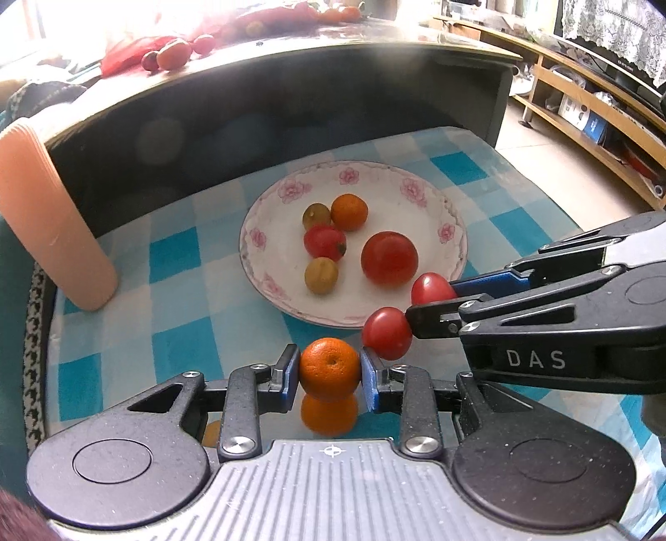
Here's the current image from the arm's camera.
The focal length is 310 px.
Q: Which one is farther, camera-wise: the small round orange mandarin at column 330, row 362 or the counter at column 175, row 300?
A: The counter lies farther out.
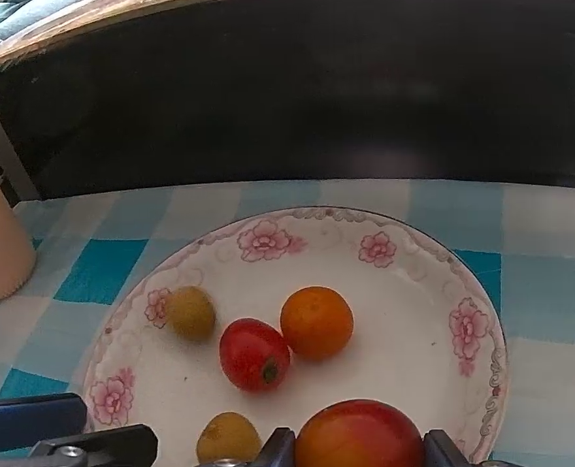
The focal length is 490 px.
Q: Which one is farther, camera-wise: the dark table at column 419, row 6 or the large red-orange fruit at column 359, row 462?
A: The dark table lies farther out.
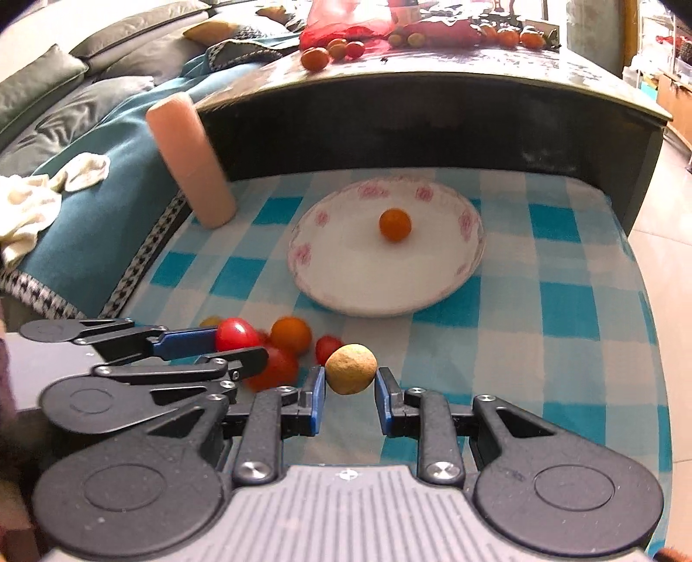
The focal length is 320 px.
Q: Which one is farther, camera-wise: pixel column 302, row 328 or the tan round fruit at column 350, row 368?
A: Pixel column 302, row 328 lies farther out.
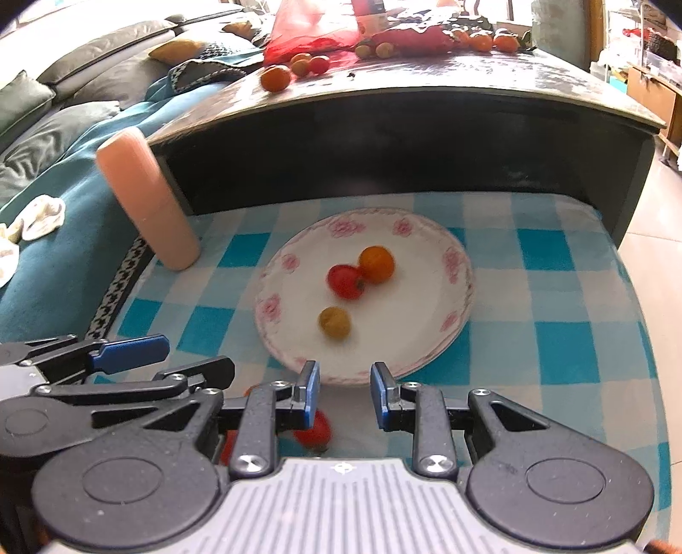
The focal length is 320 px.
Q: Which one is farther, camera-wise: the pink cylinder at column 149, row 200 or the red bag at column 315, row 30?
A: The red bag lies farther out.
